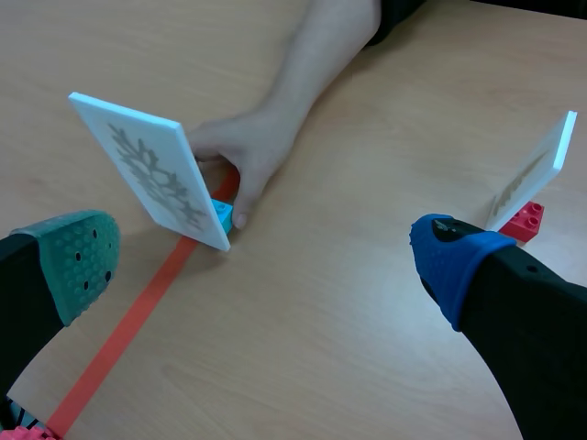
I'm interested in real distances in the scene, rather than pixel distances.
Find the distance between pixel <252, 183> and pixel <540, 421>.
11.5 inches

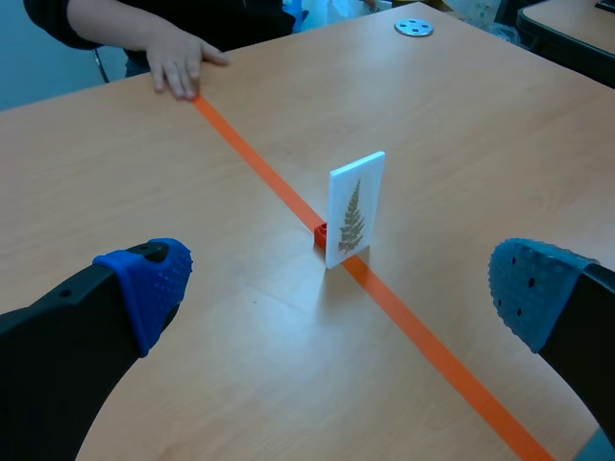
Find the distance between the card at <356, 208> and pixel <1, 113>.
19.9 inches

